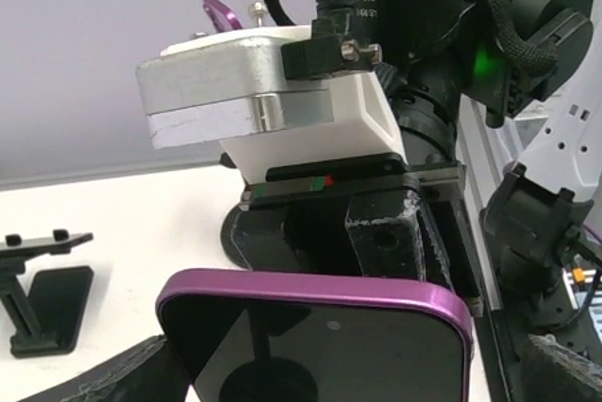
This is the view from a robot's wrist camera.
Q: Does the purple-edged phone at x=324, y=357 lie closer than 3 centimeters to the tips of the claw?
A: Yep
